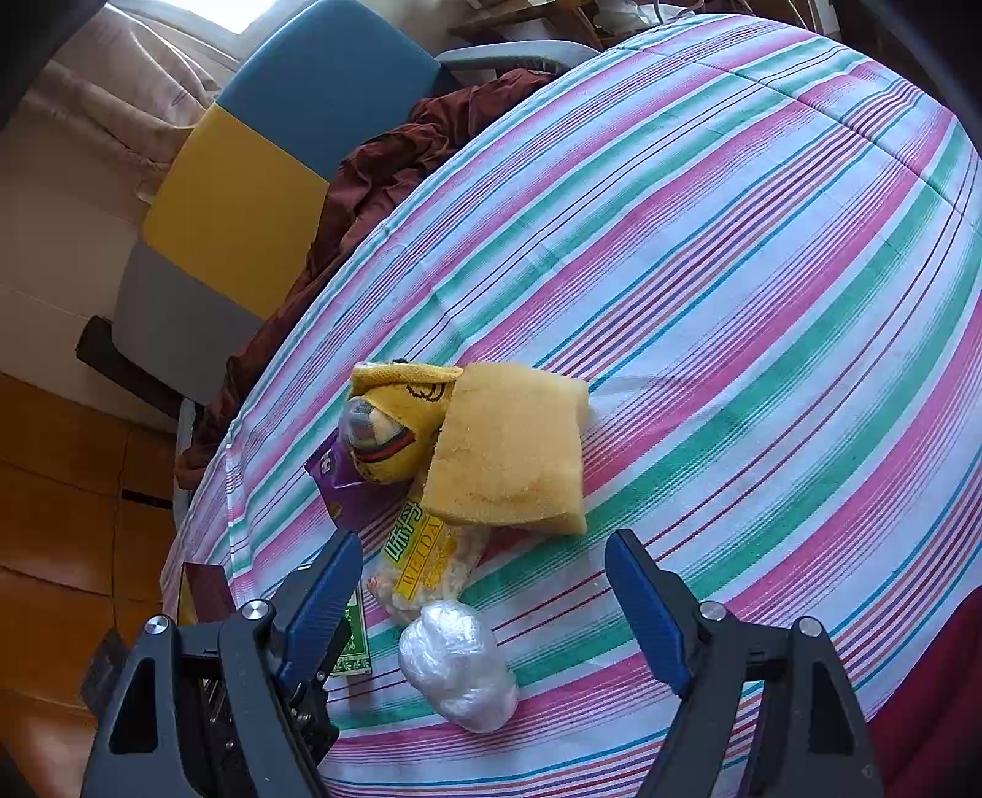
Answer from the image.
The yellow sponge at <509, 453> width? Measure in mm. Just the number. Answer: 54
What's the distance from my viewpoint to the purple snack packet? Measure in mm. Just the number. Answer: 212
